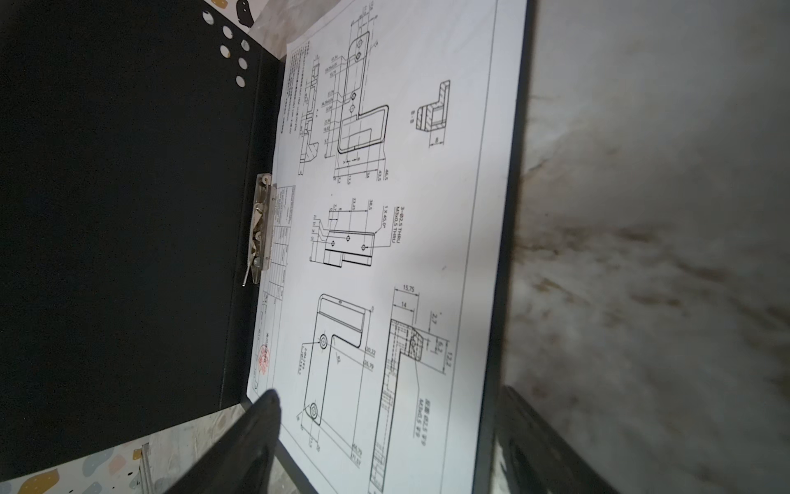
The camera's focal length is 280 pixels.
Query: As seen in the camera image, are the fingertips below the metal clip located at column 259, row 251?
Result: yes
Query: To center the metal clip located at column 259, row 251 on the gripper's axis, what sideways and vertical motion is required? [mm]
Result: 114 millimeters to the left, 30 millimeters down
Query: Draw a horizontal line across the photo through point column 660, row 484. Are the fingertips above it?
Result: yes
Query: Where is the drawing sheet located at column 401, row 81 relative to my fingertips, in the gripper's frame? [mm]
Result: 9 millimeters to the right, 94 millimeters up, 110 millimeters forward
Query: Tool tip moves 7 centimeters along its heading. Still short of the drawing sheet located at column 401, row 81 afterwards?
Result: yes
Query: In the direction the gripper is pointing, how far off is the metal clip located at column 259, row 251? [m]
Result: 0.160 meters
